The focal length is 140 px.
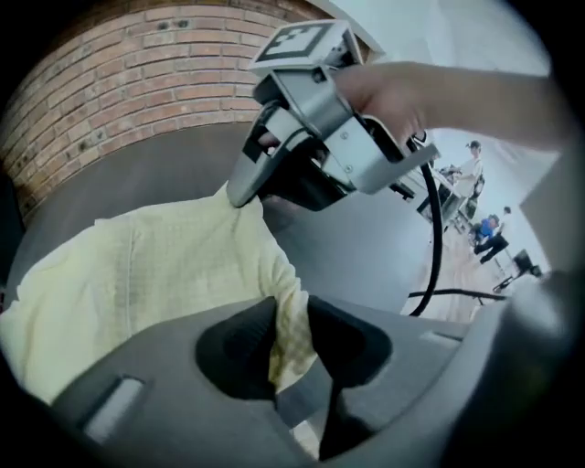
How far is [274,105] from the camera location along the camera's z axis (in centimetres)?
8.2

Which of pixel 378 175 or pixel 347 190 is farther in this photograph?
pixel 347 190

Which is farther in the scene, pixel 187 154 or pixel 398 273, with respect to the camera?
pixel 187 154

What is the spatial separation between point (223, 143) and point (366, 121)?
0.390 meters

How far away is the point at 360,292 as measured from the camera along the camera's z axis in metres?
0.132

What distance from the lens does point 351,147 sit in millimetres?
77

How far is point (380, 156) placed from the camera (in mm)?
71

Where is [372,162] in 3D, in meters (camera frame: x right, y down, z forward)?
(0.050, -0.042, 0.074)

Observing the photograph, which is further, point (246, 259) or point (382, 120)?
point (246, 259)

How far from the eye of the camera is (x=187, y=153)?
0.865 feet

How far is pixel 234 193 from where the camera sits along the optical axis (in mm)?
128

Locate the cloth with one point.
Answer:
[290, 333]

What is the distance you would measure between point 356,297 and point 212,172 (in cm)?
29.1

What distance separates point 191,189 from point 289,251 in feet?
0.590

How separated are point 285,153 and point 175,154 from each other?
34.2cm

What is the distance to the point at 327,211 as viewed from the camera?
0.671 ft

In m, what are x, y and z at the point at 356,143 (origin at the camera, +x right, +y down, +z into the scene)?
(0.040, -0.055, 0.074)

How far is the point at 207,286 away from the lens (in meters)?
0.111
